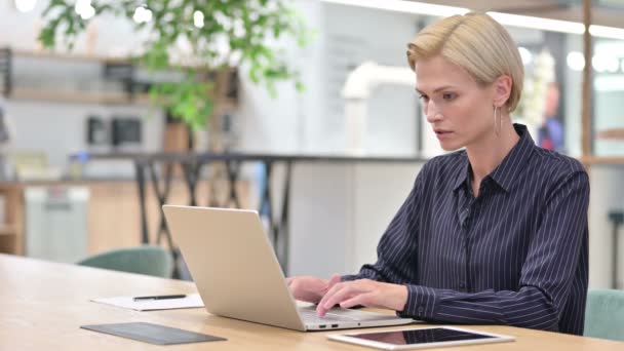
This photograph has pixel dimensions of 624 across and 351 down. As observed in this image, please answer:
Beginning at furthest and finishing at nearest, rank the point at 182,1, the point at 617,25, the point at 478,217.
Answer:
the point at 182,1 > the point at 617,25 > the point at 478,217

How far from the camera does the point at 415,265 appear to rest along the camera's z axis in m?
2.26

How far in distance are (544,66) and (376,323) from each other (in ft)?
15.3

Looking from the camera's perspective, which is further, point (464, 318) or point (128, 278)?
point (128, 278)

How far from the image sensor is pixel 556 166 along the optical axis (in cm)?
198

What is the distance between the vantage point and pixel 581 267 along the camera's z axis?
2004 mm

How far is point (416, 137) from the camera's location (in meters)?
9.05

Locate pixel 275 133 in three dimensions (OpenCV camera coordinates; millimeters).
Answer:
(-323, -369, 9617)

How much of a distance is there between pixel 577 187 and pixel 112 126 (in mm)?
7888

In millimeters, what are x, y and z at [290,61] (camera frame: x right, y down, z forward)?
(-180, -980, 9281)

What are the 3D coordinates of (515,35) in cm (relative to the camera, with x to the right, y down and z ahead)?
(88, -61, 470)

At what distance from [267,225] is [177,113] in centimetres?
180

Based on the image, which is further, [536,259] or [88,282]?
[88,282]

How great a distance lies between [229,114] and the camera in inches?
397

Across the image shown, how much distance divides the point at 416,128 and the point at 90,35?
2.85 m

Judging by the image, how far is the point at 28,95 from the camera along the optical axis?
881 centimetres

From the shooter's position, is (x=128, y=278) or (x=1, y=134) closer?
(x=128, y=278)

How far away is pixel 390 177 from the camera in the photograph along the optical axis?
5855 mm

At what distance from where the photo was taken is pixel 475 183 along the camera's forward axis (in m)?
2.09

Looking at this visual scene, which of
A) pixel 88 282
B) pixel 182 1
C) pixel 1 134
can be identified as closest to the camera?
pixel 88 282

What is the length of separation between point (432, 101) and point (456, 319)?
1.31 feet

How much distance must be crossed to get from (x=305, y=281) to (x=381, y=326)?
0.28m

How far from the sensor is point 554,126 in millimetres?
7582
